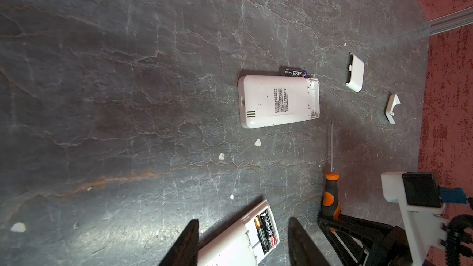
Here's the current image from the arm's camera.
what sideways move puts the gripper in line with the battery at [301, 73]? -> Maybe 0.080 m right.
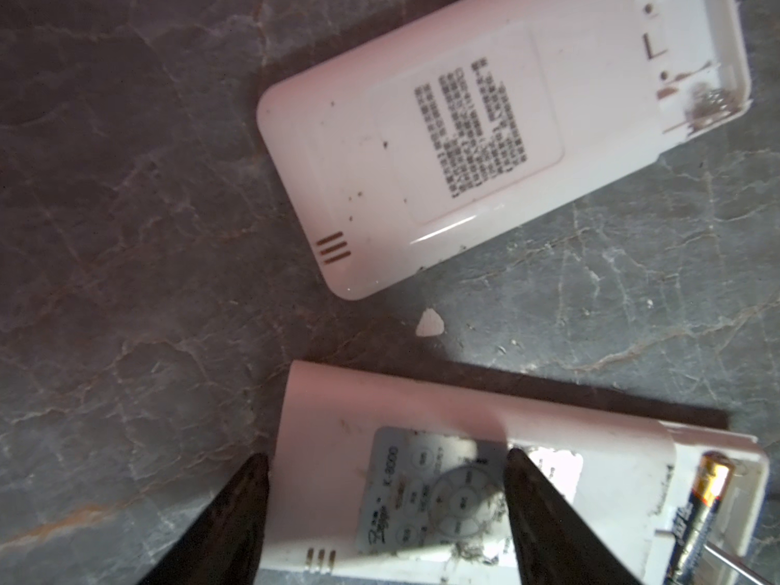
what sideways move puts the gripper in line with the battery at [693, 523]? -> Maybe 0.096 m right.
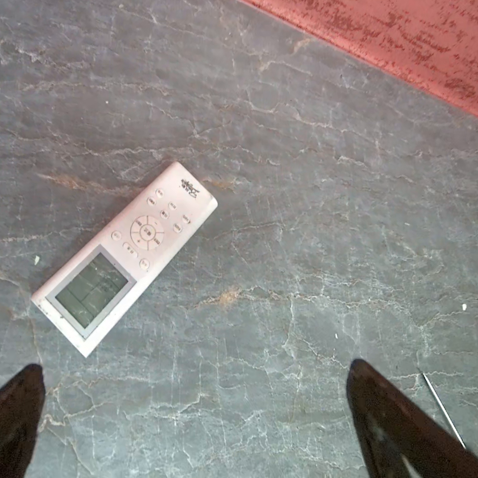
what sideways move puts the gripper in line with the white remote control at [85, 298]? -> Maybe 0.076 m left.
